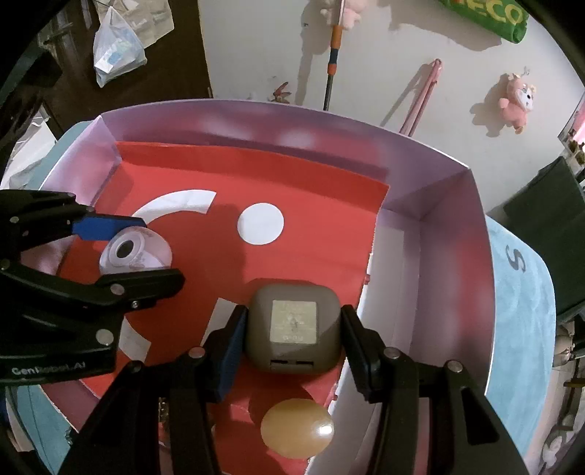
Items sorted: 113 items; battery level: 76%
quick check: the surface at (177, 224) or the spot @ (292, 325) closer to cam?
The spot @ (292, 325), by the look of it.
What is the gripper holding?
The black gripper's fingers are closed around a small round, shiny silver-grey object.
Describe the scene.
A black gripper reaches into a pinkish-purple bin with a red patterned bottom and grips a round silver-grey object. Outside the bin are a light-coloured surface, a few small pink figures, a green item and a crumpled pale bag. Part of a light blue surface shows beside the bin.
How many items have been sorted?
113 items have been sorted.
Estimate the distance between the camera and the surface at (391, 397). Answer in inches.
Roughly 2.1 inches.
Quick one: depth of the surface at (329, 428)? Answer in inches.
I'd say 3.4 inches.
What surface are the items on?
They are over a red surface with white and tan shapes, inside a pinkish-purple bin.
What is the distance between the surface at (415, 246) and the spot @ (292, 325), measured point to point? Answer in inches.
Estimated: 4.3 inches.
